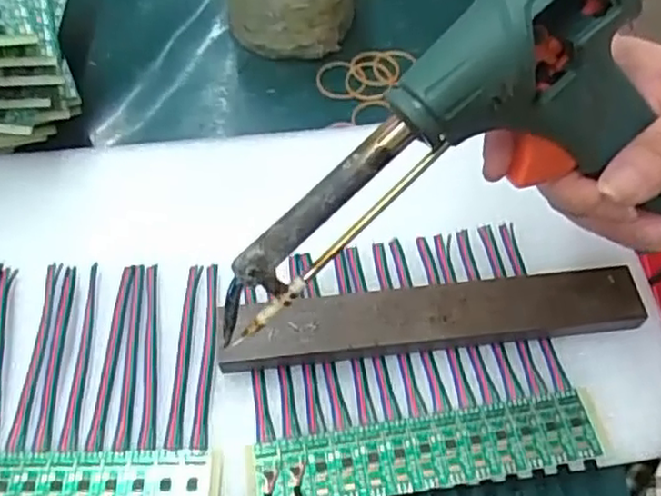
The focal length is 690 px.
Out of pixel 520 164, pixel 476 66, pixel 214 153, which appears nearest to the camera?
pixel 476 66

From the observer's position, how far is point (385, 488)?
0.316m

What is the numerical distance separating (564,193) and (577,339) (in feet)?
0.330

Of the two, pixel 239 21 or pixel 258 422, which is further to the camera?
pixel 239 21

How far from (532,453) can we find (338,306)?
11.1 centimetres

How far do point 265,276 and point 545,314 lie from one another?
157 mm

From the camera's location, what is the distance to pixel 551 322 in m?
0.345

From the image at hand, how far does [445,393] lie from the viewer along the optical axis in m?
0.341

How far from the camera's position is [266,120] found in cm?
43.6

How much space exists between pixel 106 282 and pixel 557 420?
0.948 feet

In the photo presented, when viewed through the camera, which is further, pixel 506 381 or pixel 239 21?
pixel 239 21

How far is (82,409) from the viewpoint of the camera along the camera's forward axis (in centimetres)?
33.7

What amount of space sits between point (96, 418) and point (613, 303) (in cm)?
25.7

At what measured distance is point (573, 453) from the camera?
32.4 centimetres

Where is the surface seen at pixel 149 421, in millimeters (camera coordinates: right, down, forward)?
(-85, 81, 332)

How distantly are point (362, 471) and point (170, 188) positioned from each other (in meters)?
0.213

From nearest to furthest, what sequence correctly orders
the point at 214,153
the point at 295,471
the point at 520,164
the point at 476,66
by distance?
the point at 476,66
the point at 520,164
the point at 295,471
the point at 214,153

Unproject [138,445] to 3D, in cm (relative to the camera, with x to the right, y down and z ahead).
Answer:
(-8.8, 9.1, 32.5)

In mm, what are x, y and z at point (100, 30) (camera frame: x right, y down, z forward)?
(-161, -152, 474)

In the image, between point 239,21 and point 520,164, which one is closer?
point 520,164

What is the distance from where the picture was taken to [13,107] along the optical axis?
37.0cm

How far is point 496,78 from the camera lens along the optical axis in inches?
9.33

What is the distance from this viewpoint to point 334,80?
1.520 feet
